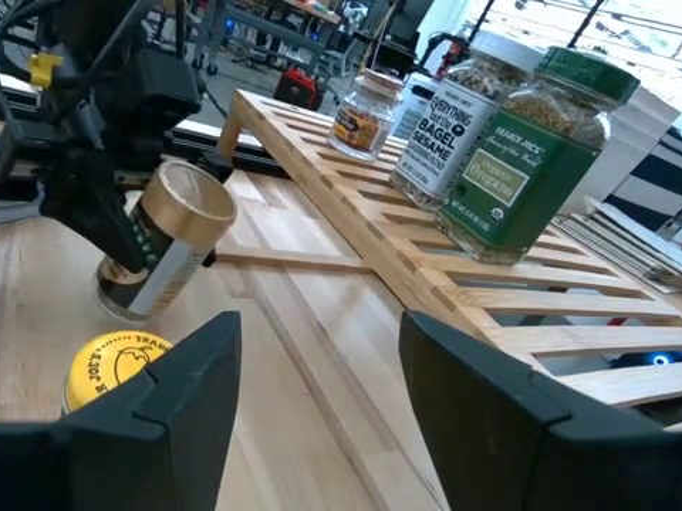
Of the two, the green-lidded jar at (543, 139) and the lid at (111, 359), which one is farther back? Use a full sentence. Seen from the camera, of the green-lidded jar at (543, 139) and the lid at (111, 359) the further one is the green-lidded jar.
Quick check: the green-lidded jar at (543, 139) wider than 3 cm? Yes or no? yes
